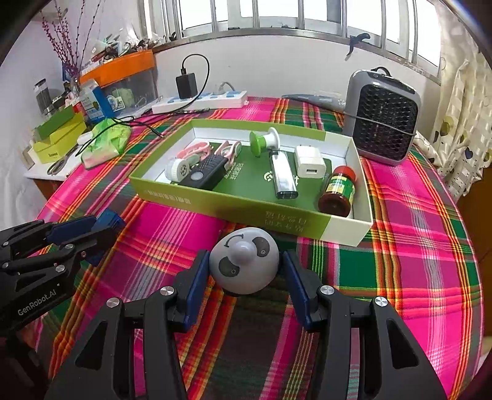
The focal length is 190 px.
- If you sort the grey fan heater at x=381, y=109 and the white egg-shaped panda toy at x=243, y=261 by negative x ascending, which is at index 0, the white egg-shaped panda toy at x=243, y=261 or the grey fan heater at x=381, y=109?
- The grey fan heater
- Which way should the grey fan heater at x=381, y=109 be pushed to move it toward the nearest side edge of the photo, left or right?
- Right
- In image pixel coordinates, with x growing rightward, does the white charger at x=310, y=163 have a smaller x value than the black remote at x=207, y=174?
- No
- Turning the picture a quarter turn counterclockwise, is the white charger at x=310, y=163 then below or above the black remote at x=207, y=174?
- Above
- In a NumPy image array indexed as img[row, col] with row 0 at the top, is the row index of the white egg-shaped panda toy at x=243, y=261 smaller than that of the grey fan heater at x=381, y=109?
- No
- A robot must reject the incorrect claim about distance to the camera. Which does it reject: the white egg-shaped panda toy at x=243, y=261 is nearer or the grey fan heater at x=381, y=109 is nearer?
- The grey fan heater is nearer
